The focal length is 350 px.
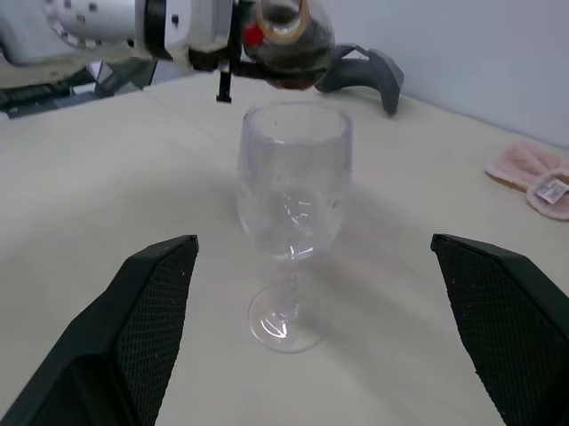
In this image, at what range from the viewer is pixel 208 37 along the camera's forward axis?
8.23 inches

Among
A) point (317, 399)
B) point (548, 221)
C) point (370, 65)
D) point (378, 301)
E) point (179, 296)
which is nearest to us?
point (179, 296)

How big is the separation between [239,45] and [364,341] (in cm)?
24.6

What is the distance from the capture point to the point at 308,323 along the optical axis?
0.941 ft

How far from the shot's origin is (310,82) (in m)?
0.28

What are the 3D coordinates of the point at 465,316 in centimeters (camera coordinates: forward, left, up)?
(8.6, -4.6, -2.6)

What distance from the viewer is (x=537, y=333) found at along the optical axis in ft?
0.20

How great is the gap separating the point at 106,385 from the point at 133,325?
0.01m

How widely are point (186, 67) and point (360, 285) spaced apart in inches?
9.23

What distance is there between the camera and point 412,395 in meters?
0.24

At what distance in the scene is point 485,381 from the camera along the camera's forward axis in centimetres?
7.7

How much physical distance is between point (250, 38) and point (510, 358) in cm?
23.0

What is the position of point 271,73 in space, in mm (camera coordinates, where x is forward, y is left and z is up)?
(266, 7, 106)

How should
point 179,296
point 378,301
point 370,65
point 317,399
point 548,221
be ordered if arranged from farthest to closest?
point 370,65 > point 548,221 > point 378,301 > point 317,399 > point 179,296

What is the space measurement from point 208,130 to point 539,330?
1.770 ft

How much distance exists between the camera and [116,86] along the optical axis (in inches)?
37.61

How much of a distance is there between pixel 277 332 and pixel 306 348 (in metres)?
0.03

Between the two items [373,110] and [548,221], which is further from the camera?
[373,110]

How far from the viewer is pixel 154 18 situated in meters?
0.24

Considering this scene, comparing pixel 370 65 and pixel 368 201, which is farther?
pixel 370 65

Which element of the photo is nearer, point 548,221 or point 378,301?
point 378,301

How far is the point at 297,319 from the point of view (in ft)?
0.95

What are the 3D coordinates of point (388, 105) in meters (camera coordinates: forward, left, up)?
(0.591, -0.184, 0.182)
